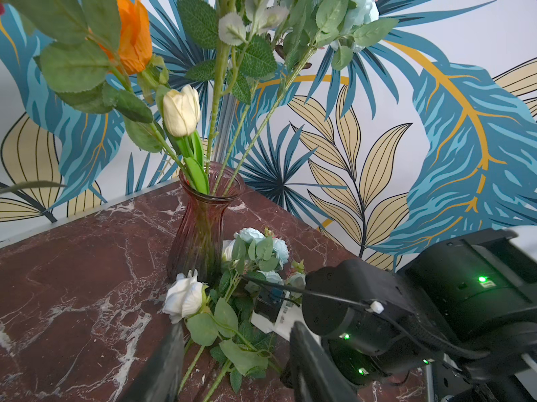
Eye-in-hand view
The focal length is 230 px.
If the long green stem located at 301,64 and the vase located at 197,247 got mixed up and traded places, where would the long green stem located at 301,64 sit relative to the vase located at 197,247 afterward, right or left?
left
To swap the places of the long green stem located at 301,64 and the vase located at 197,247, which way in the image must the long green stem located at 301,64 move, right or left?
left
